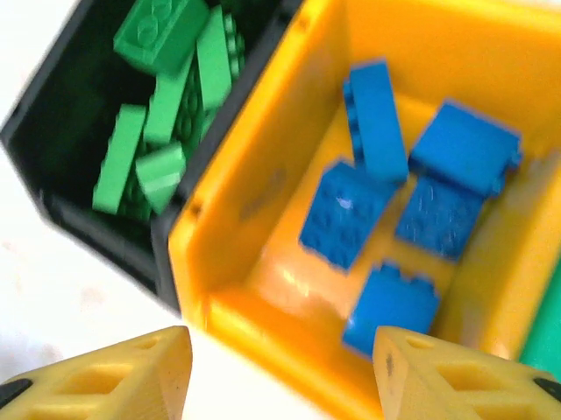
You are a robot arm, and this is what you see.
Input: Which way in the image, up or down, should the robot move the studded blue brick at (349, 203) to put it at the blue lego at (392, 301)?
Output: Down
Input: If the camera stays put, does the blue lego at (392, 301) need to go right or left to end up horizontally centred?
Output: Left
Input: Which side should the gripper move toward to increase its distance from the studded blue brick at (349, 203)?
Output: Left
